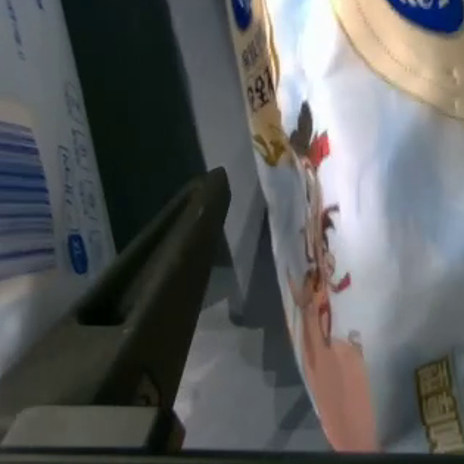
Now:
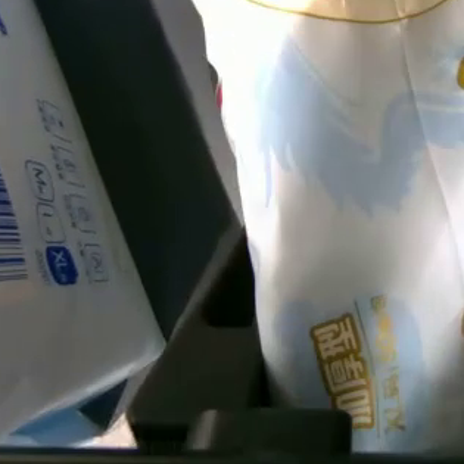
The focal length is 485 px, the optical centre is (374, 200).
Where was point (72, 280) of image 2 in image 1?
[85, 269]
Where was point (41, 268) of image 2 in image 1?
[65, 257]
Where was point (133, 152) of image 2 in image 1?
[123, 134]
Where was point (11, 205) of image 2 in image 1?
[47, 193]
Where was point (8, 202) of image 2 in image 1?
[45, 190]
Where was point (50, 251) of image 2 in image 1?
[71, 239]
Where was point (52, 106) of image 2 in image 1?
[72, 87]
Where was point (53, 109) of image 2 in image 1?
[72, 90]
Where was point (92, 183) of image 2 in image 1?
[94, 167]
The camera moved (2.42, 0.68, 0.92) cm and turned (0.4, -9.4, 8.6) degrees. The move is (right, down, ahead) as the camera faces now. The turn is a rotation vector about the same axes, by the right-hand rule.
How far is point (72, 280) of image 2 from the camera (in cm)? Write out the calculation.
In image 1: (85, 269)
Lens distortion: small
Without the rotation = (85, 269) rotated by (-0.4, 9.4, -8.6) degrees = (196, 301)
Shift in x = 196 − 72 = 124 px
Pixels from centre = 196 − 374 = -178 px
Depth = (focal length × move right − pixels from centre × move ahead) ÷ shift = (485 × 2.42 − (-178) × 0.92) ÷ 124 = (1173.7 − (-163.76)) ÷ 124 = 1337.46 ÷ 124 = 10.8 cm
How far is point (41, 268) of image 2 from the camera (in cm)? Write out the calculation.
In image 1: (65, 257)
Lens distortion: small
Without the rotation = (65, 257) rotated by (-0.4, 9.4, -8.6) degrees = (177, 292)
Shift in x = 177 − 41 = 136 px
Pixels from centre = 177 − 374 = -197 px
Depth = (focal length × move right − pixels from centre × move ahead) ÷ shift = (485 × 2.42 − (-197) × 0.92) ÷ 136 = (1173.7 − (-181.24)) ÷ 136 = 1354.94 ÷ 136 = 10.0 cm
